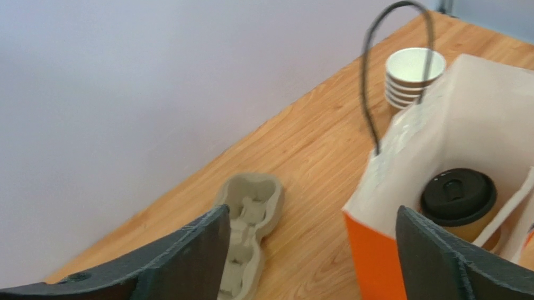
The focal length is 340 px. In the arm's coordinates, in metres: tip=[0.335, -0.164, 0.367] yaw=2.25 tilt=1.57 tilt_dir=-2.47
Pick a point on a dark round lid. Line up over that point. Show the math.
Dark round lid: pixel (459, 195)
Where the gripper would land: below the picture
Gap right in the picture ≈ 0.127 m
Gap up in the picture ≈ 0.159 m
Picture right, in the arm's axes = (cos(yaw), sin(yaw)) = (cos(2.25), sin(2.25)) = (-0.628, 0.778)
Picture up, in the arm's axes = (-sin(yaw), cos(yaw)) = (-0.778, -0.628)
Move = gap right × picture right + gap up × picture up = 0.127 × (-0.628, 0.778) + 0.159 × (-0.778, -0.628) = (-0.203, -0.001) m
Target = tip + move = (0.335, -0.164) + (-0.203, -0.001) = (0.132, -0.165) m
Length of the move = √((-0.203)² + (-0.001)²) = 0.203 m
Lined up before the move (within 0.02 m)? 0.203 ≥ 0.02, so no
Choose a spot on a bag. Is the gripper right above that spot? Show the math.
Bag: pixel (496, 124)
Where the gripper would land: below the picture
Gap right in the picture ≈ 0.167 m
Gap up in the picture ≈ 0.196 m
Picture right, in the arm's axes = (cos(yaw), sin(yaw)) = (cos(2.25), sin(2.25)) = (-0.628, 0.778)
Picture up, in the arm's axes = (-sin(yaw), cos(yaw)) = (-0.778, -0.628)
Move = gap right × picture right + gap up × picture up = 0.167 × (-0.628, 0.778) + 0.196 × (-0.778, -0.628) = (-0.257, 0.007) m
Target = tip + move = (0.335, -0.164) + (-0.257, 0.007) = (0.078, -0.157) m
Length of the move = √((-0.257)² + 0.007²) = 0.257 m
Lined up (within 0.02 m)? 0.257 ≥ 0.02, so no
